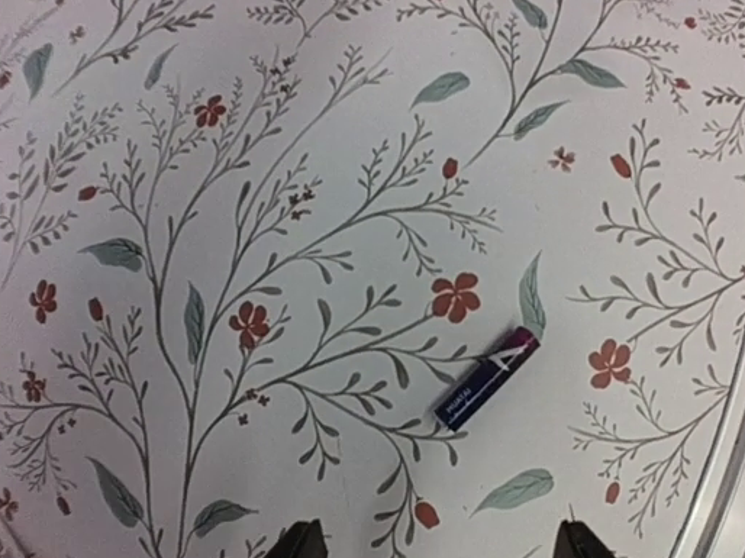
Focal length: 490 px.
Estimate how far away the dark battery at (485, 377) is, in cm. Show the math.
Real size: about 4.3 cm
Endpoints: (441, 422), (532, 331)
Size in pixels = sqrt((532 - 441)^2 + (422 - 331)^2) = 129 px
Depth = focal length * real size / size in pixels = 490 * 4.3 / 129 = 16.3 cm
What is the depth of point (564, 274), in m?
0.179
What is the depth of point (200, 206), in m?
0.171
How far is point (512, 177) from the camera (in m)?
0.182
